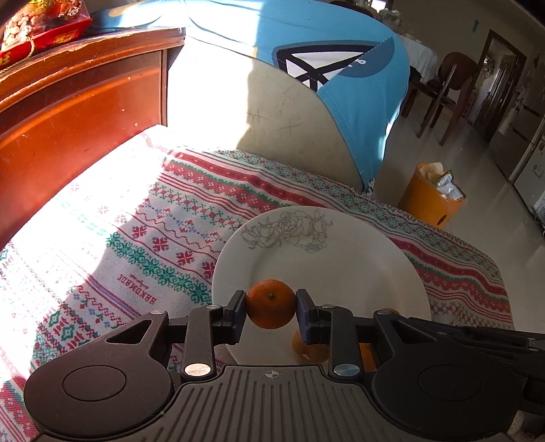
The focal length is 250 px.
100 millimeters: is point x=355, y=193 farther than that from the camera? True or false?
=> true
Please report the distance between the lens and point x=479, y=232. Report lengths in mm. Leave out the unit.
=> 1172
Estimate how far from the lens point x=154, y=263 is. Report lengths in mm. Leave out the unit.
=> 203
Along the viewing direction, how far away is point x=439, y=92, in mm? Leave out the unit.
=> 1419
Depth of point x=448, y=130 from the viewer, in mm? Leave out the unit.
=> 1576
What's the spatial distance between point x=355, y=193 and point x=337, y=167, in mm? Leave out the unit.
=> 42
